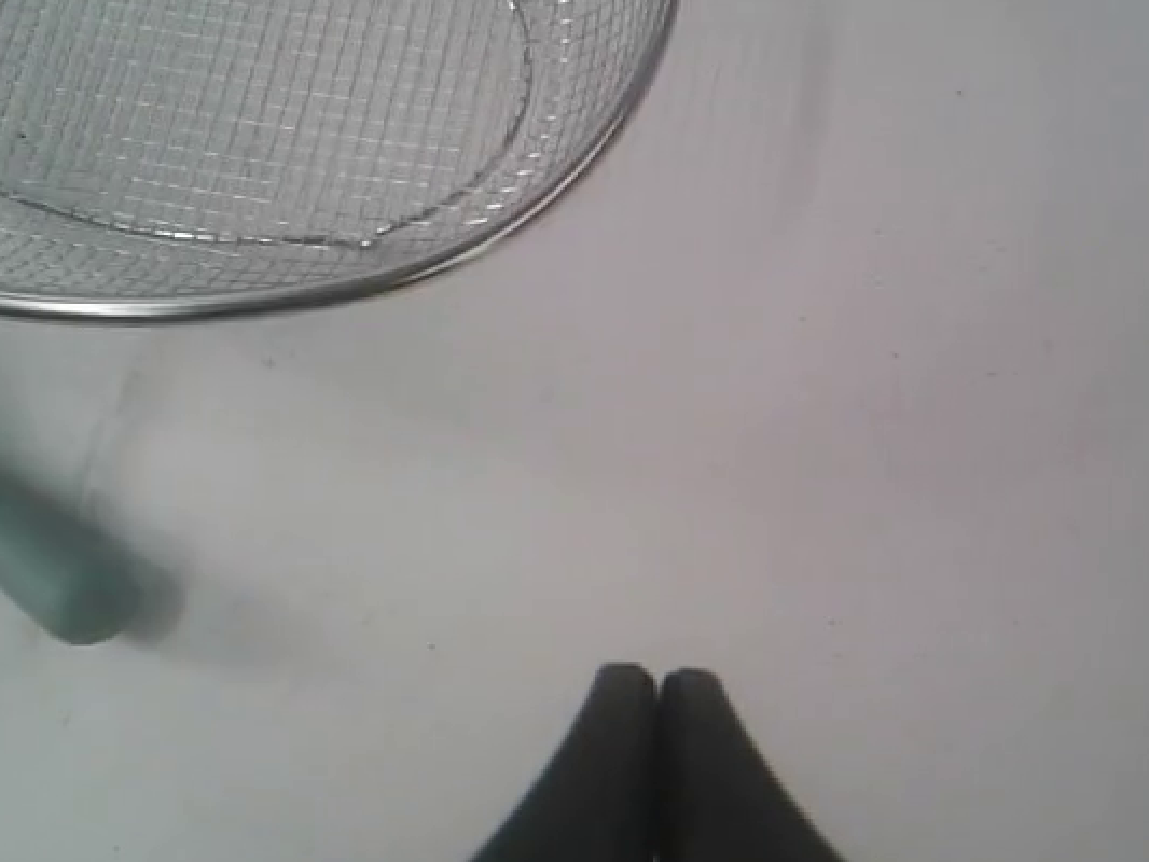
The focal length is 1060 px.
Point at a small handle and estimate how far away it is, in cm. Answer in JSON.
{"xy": [52, 565], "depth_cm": 28.9}
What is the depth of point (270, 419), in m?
0.311
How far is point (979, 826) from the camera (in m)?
0.275
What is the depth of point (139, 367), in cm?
31.6
